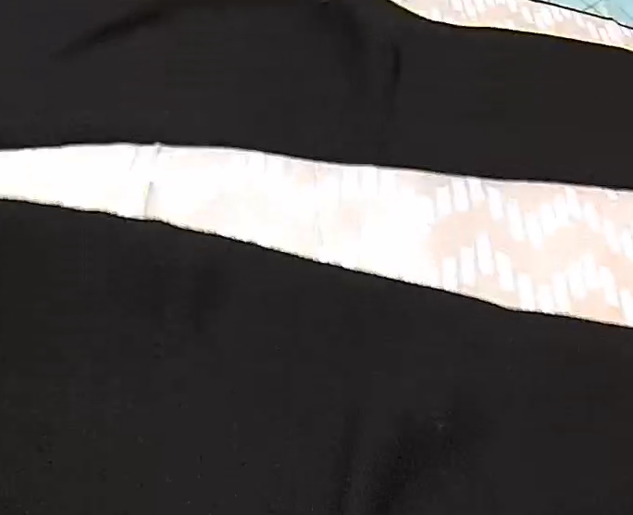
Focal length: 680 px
[request] Could you estimate how far the point at [42, 133] is from the camera? Roughly is fine. Tell me briefly.
[reply] Looks like 0.25 m.
[request] In this image, is the point at [115, 319] over 0.27 m away from the camera?
[reply] No
[request] Of the two, the point at [186, 495] and the point at [40, 284], which one is farther back? Answer in a sentence.
[reply] It would be the point at [40, 284].
[request] How far off is the point at [190, 34] from whoever took this picture? Roughly is fine. Tell me briefly.
[reply] Close to 0.30 m.
[request] what depth is the point at [586, 507] at
Roughly is fine. Answer in a sentence.
[reply] It's about 0.17 m away.
[request] 0.41 m — is the point at [211, 79] closer than that to the camera?
[reply] Yes
[request] How long would a straight line from the point at [190, 34] to the point at [40, 284] be? Roughly is fine. Tell me briefly.
[reply] Approximately 0.16 m.
